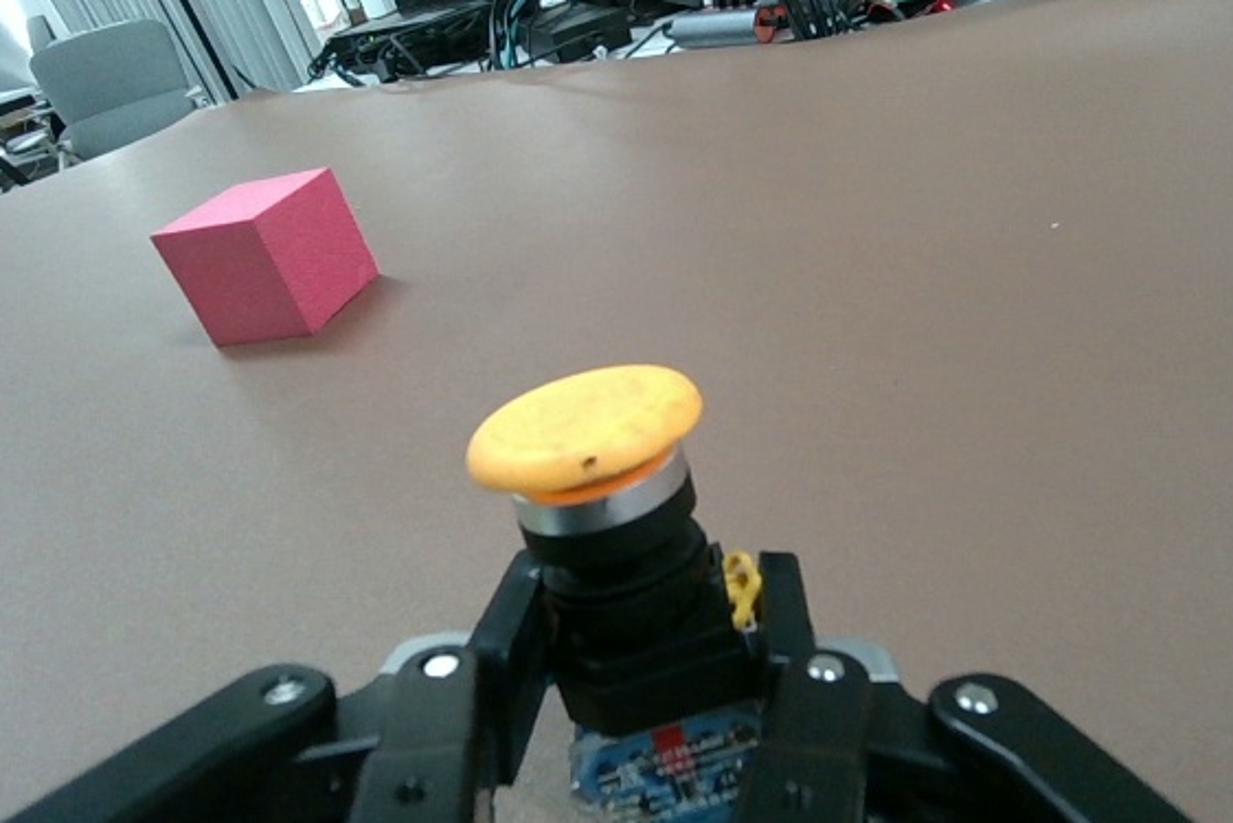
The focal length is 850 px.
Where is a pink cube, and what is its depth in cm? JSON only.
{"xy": [270, 257], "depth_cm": 36.5}
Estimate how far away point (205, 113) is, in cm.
112.0
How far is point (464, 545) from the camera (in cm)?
23.4
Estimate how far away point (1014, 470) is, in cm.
20.7
